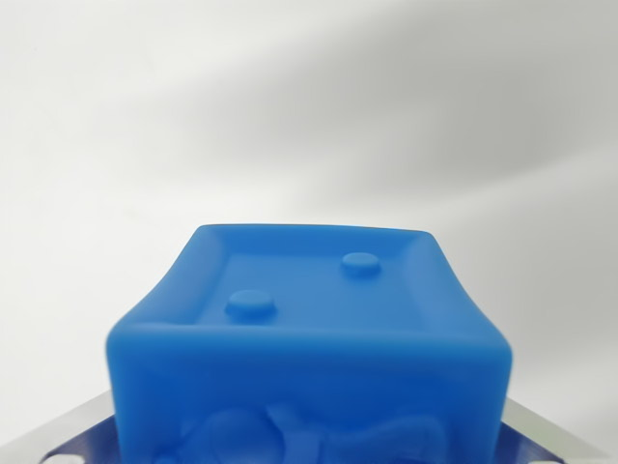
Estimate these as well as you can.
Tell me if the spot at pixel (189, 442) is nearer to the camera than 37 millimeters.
No.

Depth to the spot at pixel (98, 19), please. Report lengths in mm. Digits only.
230

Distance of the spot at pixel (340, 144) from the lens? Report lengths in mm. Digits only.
245

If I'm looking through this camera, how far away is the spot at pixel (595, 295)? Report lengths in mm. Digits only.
266

